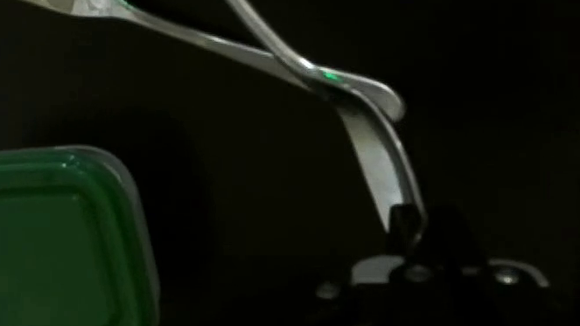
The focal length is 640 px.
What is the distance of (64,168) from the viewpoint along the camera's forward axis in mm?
234

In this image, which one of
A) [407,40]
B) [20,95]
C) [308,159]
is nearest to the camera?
[407,40]

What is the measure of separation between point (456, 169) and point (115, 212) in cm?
12.5

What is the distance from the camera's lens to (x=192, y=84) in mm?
250

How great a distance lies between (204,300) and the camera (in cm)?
28.1

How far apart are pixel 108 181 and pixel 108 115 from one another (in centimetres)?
4.0

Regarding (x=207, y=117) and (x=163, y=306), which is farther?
(x=163, y=306)

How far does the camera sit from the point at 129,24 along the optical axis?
0.816 ft

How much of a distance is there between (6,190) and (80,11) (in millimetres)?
73

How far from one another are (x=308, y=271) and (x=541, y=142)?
4.09 inches

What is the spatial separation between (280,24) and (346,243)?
8.9 centimetres

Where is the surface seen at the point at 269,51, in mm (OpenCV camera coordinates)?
(-8, -41, 236)

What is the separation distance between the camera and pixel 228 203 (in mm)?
263

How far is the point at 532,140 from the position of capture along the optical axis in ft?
0.736

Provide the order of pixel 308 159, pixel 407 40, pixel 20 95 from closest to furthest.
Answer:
1. pixel 407 40
2. pixel 308 159
3. pixel 20 95

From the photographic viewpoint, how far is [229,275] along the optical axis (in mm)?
274

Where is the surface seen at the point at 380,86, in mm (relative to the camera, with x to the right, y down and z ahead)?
(32, -27, 229)

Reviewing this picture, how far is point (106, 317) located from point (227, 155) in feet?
0.258

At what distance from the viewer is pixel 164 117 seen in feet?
0.845

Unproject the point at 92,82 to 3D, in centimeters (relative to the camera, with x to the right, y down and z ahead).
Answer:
(-7.9, -3.2, 26.1)

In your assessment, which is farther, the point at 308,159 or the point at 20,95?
the point at 20,95

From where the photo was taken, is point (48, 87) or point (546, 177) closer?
point (546, 177)

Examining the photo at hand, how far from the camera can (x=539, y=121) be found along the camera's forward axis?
0.222 metres
